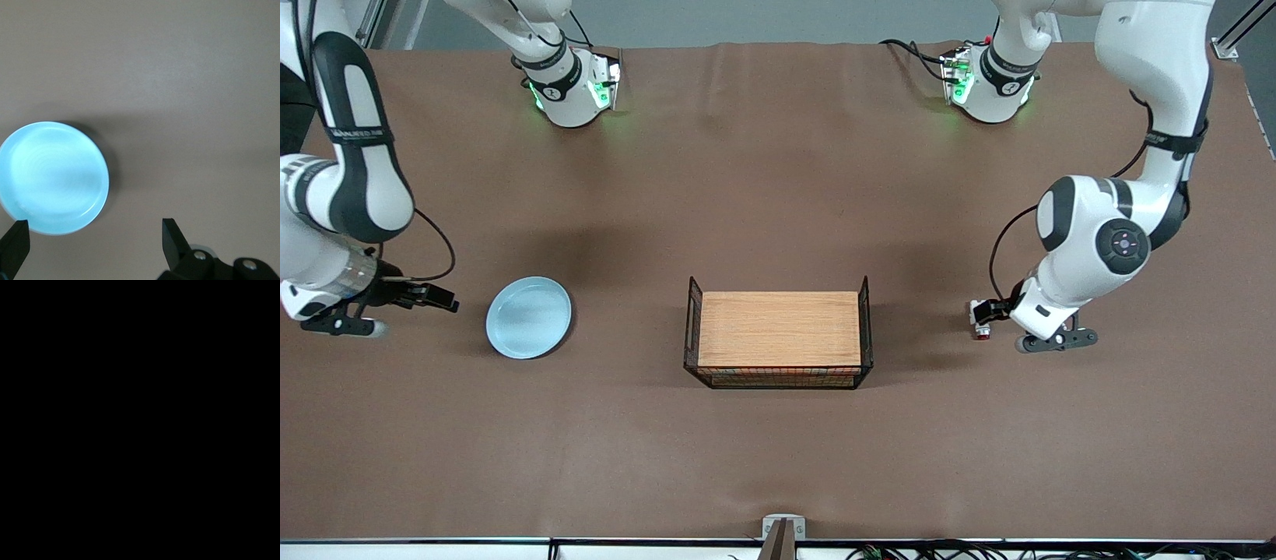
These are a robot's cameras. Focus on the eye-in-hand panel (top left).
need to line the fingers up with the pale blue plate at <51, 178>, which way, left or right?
Left, that's it.
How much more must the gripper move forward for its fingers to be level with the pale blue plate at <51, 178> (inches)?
8.2 in ahead.
